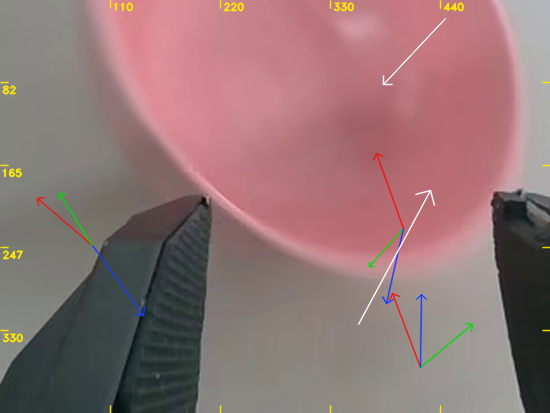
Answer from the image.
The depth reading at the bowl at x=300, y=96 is twenty-two centimetres.
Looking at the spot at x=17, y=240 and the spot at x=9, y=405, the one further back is the spot at x=17, y=240.
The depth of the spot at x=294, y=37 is twenty-two centimetres.
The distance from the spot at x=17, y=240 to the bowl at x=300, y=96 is ten centimetres.
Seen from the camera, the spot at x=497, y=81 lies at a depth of twenty-one centimetres.
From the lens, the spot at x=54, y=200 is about eighteen centimetres away.
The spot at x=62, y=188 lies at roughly nineteen centimetres from the camera.
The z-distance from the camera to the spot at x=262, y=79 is twenty-one centimetres.
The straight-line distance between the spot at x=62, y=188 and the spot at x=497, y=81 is fourteen centimetres.
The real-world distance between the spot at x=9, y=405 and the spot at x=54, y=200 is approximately thirteen centimetres.
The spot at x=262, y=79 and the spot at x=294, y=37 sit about two centimetres from each other.
